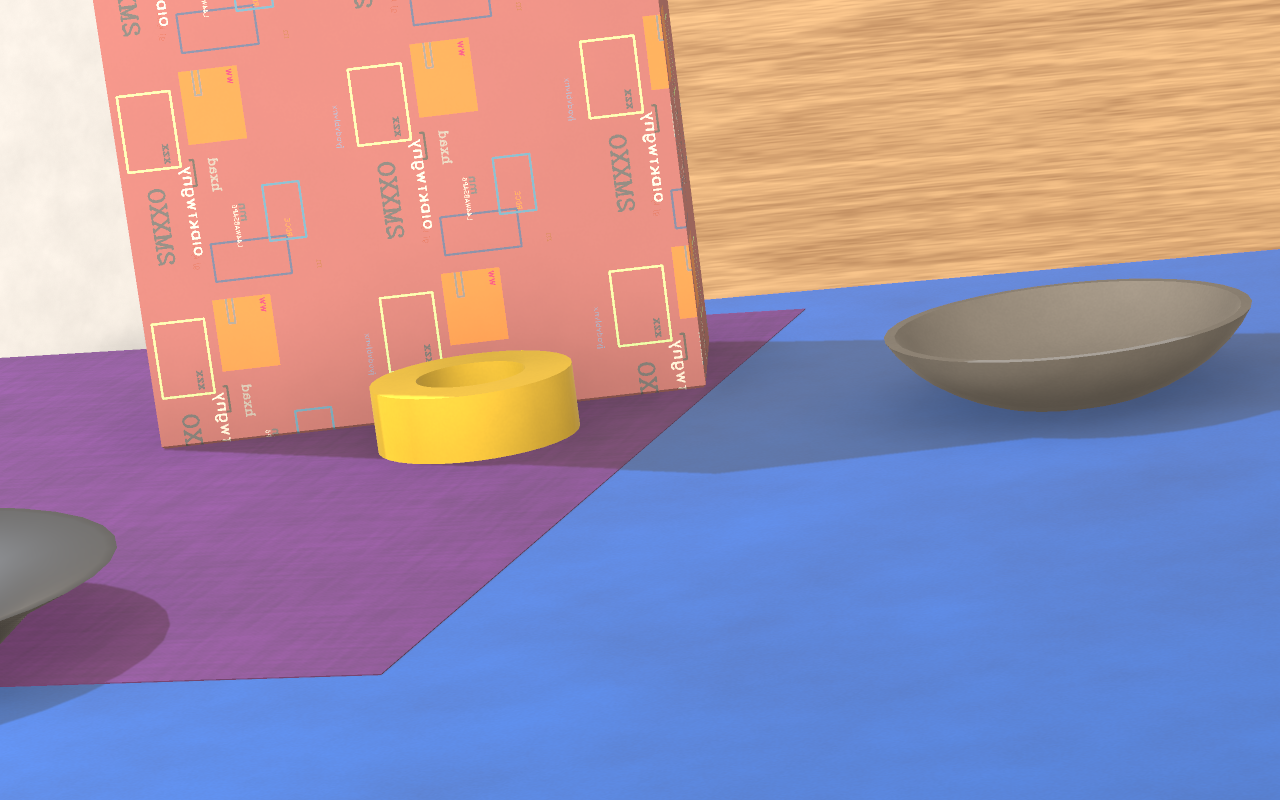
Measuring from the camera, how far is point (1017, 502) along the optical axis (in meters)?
0.985

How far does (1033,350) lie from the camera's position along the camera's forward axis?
113.0 cm

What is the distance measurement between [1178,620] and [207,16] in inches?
15.88

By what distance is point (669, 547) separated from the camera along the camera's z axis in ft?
3.230

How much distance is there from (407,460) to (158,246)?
0.109 meters

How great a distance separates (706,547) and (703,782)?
0.189 m

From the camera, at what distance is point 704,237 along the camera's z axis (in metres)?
2.769

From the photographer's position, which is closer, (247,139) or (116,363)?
(247,139)

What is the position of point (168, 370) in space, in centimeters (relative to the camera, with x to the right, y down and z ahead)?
(-14.1, -0.9, 116.6)

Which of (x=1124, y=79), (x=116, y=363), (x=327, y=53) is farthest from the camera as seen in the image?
(x=1124, y=79)

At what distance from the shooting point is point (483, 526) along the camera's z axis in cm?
102.9

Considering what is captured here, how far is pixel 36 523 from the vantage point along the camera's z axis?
102.1cm

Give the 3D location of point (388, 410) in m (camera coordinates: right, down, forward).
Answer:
(-0.072, 0.003, 1.113)

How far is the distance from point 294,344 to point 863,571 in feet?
0.916

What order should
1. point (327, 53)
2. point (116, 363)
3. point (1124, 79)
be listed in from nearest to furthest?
point (327, 53), point (116, 363), point (1124, 79)

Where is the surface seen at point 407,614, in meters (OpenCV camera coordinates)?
(-0.057, 0.052, 0.952)

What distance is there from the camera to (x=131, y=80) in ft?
3.765

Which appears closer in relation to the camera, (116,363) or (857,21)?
(116,363)

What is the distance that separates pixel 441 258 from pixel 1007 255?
63.44 inches

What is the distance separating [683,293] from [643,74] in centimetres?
6.6

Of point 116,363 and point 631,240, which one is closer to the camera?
point 631,240

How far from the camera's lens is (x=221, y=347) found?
3.820ft

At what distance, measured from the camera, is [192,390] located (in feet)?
3.830
